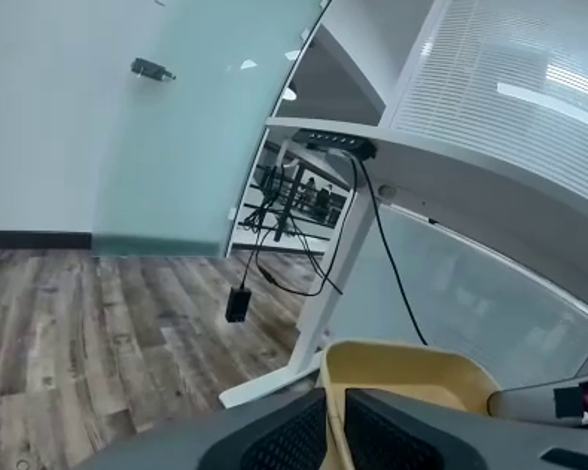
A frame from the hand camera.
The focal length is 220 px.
Operator: How far away does point (286, 261) sit from the point where this was shot (m)? Format: JSON
Robot: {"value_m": 2.16}
Operator: How far away does point (262, 84) sit from the point where this was shot (m)? Format: JSON
Robot: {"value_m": 1.40}
Operator: How far away does point (133, 252) sit from the point where this was shot (m)? Format: JSON
Robot: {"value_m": 1.28}
Operator: How far away does point (154, 228) sit from the point where this was shot (m)? Format: JSON
Robot: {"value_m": 1.35}
Operator: How far away does point (530, 378) sit from the point where this was shot (m)? Format: JSON
Robot: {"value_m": 0.40}
Operator: How far away does point (182, 357) sit from the point where this was shot (m)? Format: JSON
Robot: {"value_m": 0.69}
Operator: Find the depth of point (468, 307). (in m) Format: JSON
Robot: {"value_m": 0.62}
Operator: Any idea how far point (468, 307) is from point (182, 357) (m)? Format: JSON
Robot: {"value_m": 1.03}
